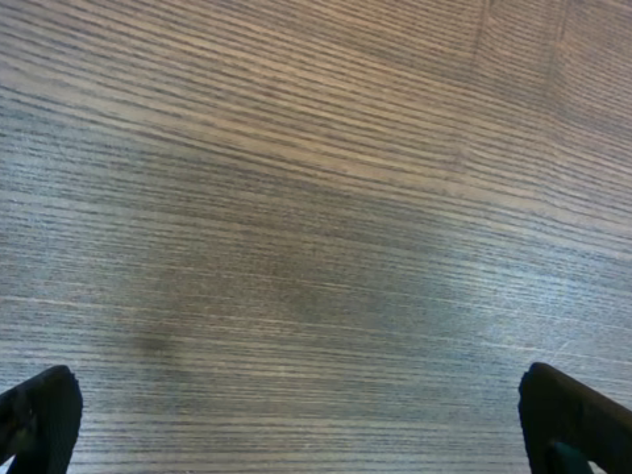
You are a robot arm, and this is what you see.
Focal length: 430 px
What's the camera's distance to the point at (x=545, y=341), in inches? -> It's about 7.2in away.
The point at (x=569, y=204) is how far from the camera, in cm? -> Its depth is about 18.6cm.
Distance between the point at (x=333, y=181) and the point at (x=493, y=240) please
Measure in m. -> ~0.072m
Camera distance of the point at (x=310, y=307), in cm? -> The point at (x=310, y=307) sits about 15.4cm away.
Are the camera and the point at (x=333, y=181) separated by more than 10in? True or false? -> False.
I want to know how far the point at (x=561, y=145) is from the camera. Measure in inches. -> It's about 7.2in away.
